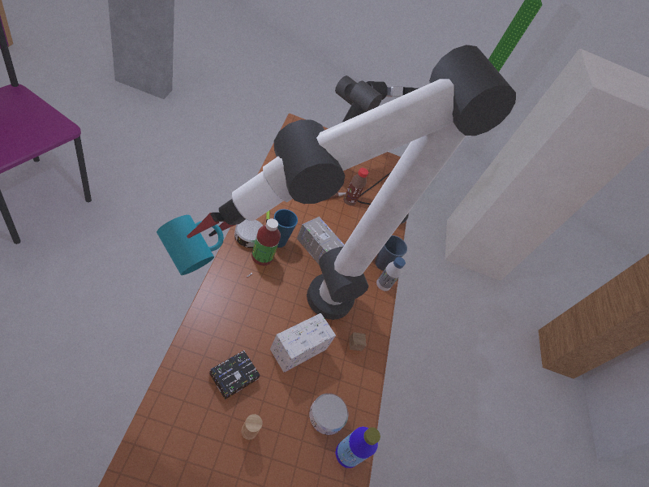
- For this image, determine the depth of the box at (318, 238). A rough figure will do. Answer in a sentence.
- The box at (318, 238) appears at a camera distance of 124 cm.
- Give me the depth of the cylinder at (251, 427). A rough figure will do. Answer in a sentence.
- The depth of the cylinder at (251, 427) is 90 cm.
- Identify whichever of the bottle at (355, 187) and pixel (122, 228) lies farther from the camera. Answer in a sentence.
- When the bottle at (355, 187) and pixel (122, 228) are compared by camera distance, the farther is pixel (122, 228).
- In this image, is the block at (357, 341) over 68 cm away from the camera? True or false?
- true
- From where this photo was taken, how far away is pixel (228, 276)? A rough figure will do. Answer in a sentence.
- In this image, the depth of pixel (228, 276) is roughly 117 cm.
- Pick the nearer of pixel (268, 243) and pixel (351, 131). Answer in a sentence.
- Looking at pixel (268, 243) and pixel (351, 131), what sits nearer the lens is pixel (351, 131).
- Work out which of pixel (424, 247) and pixel (285, 231) is closer to the camera. Answer in a sentence.
- Between pixel (424, 247) and pixel (285, 231), the one that comes first in depth is pixel (285, 231).
